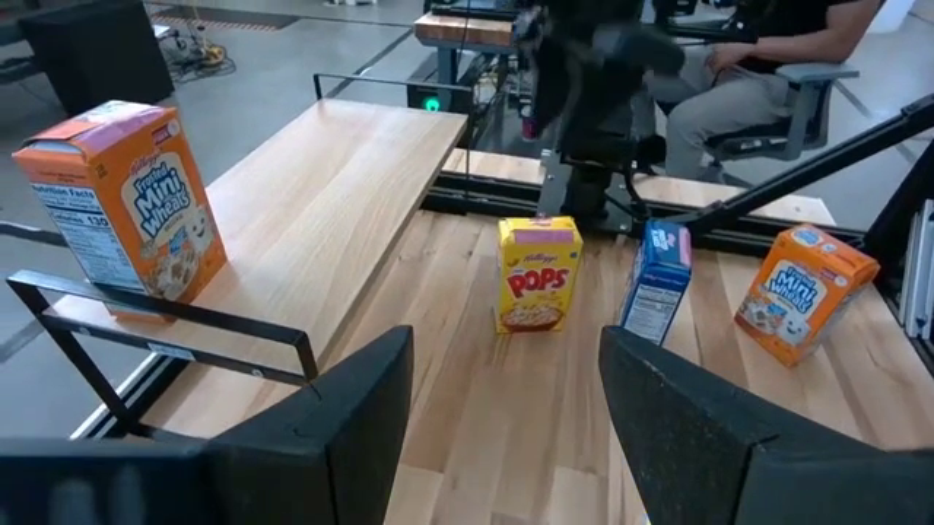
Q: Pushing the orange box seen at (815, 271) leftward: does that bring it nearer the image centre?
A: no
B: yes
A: B
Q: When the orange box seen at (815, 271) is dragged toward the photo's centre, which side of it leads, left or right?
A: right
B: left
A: B
